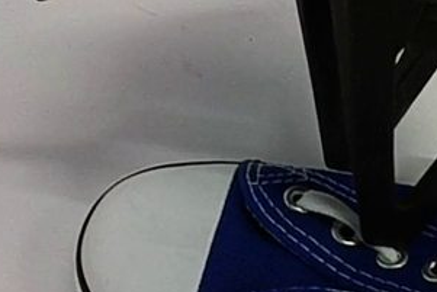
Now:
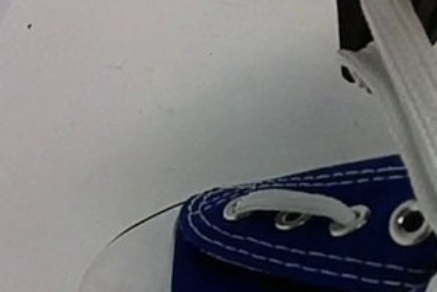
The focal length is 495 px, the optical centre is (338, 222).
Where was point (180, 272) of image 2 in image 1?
[225, 223]
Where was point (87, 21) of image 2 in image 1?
out of view
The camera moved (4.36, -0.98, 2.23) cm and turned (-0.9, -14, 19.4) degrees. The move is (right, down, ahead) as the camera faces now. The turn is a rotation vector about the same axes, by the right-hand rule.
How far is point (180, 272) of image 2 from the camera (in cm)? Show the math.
Same point in image 1: (225, 223)
Lens distortion: too large to triangulate
Depth by eye ≈ 12.2 cm
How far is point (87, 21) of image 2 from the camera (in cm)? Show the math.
Same point in image 1: out of view, so can't triangulate
Depth by eye ≈ 29.3 cm
